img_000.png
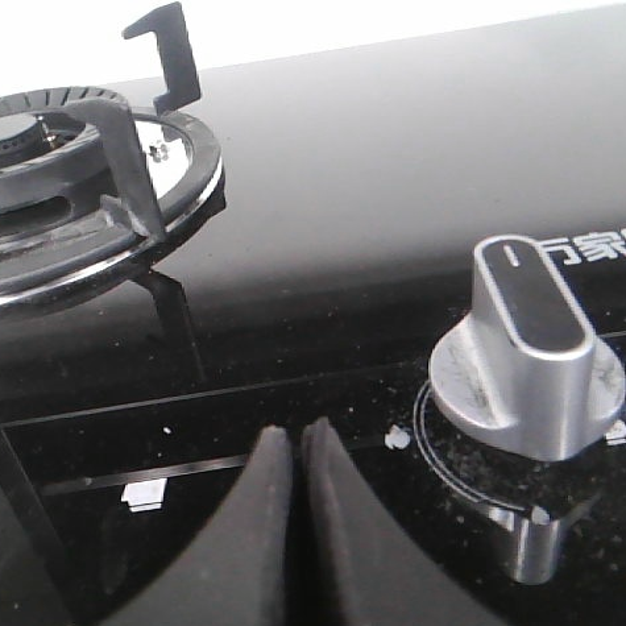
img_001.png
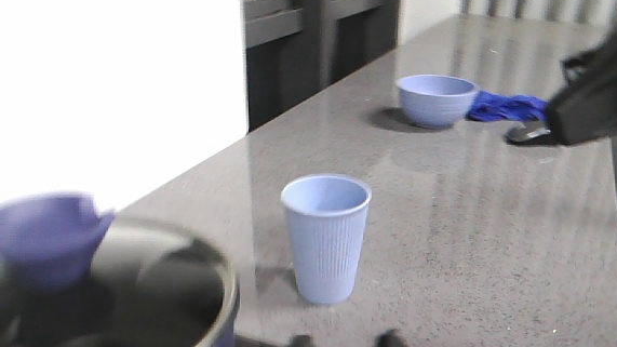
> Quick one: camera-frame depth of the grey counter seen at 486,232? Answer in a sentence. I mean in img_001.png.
From where the picture was taken, the grey counter seen at 486,232 is about 655 millimeters away.
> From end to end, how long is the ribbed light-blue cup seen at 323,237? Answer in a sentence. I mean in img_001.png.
The estimated length of the ribbed light-blue cup seen at 323,237 is 127 millimeters.
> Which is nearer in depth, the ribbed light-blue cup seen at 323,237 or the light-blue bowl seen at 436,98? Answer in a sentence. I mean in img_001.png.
Of the light-blue bowl seen at 436,98 and the ribbed light-blue cup seen at 323,237, the one nearer the lens is the ribbed light-blue cup.
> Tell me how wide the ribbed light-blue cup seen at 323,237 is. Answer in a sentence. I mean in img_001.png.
The ribbed light-blue cup seen at 323,237 measures 69 millimeters across.
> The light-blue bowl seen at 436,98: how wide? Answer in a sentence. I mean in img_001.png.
The light-blue bowl seen at 436,98 measures 135 millimeters across.
